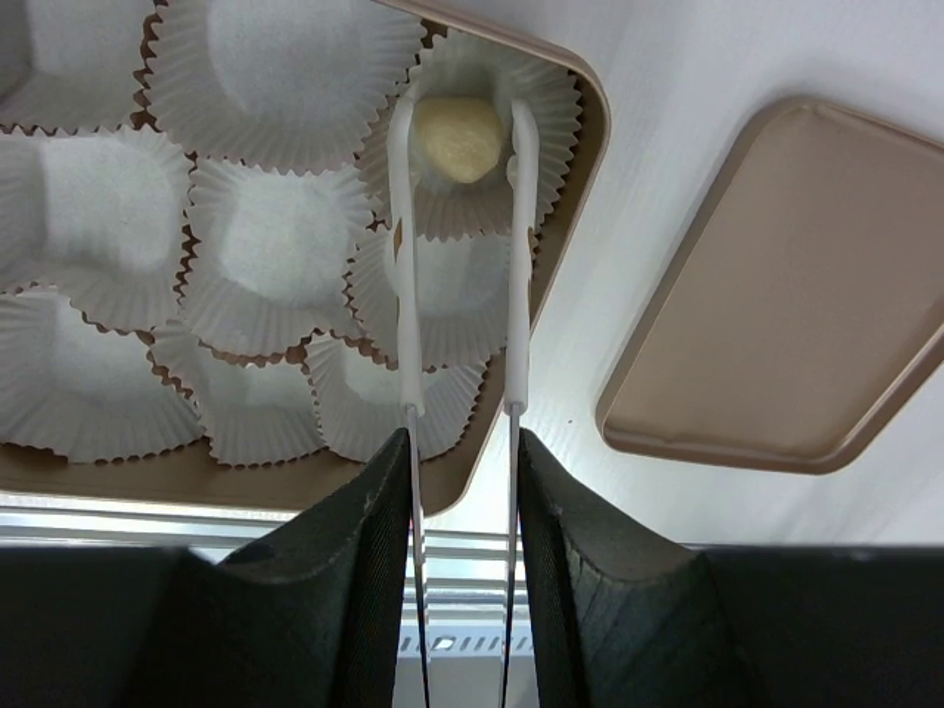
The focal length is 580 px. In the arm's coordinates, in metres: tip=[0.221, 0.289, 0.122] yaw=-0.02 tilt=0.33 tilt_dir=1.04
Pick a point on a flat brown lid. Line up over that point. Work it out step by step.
Flat brown lid: pixel (797, 295)
Spot straight below the gripper: (420, 264)
Error right in the image ≈ 0.189 m
Error up in the image ≈ -0.034 m
Image right, in the arm's axes = (cos(yaw), sin(yaw)) = (cos(-0.02), sin(-0.02)) = (1.000, -0.020)
Image up, in the arm's axes = (-sin(yaw), cos(yaw)) = (0.020, 1.000)
Move = error right × image right + error up × image up = 0.189 × (1.000, -0.020) + (-0.034) × (0.020, 1.000) = (0.188, -0.038) m
New position = tip + move = (0.221, 0.289) + (0.188, -0.038) = (0.409, 0.251) m
Distance to move = √(0.188² + (-0.038)²) = 0.192 m
Lined up to begin with (within 0.02 m)? 0.192 ≥ 0.02, so no
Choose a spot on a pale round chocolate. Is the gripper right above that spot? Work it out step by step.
Pale round chocolate: pixel (457, 137)
Spot straight below the gripper: (420, 264)
Error right in the image ≈ 0.014 m
Error up in the image ≈ 0.053 m
Image right, in the arm's axes = (cos(yaw), sin(yaw)) = (cos(-0.02), sin(-0.02)) = (1.000, -0.020)
Image up, in the arm's axes = (-sin(yaw), cos(yaw)) = (0.020, 1.000)
Move = error right × image right + error up × image up = 0.014 × (1.000, -0.020) + 0.053 × (0.020, 1.000) = (0.015, 0.053) m
New position = tip + move = (0.221, 0.289) + (0.015, 0.053) = (0.236, 0.342) m
Distance to move = √(0.015² + 0.053²) = 0.055 m
Lined up (within 0.02 m)? 0.055 ≥ 0.02, so no
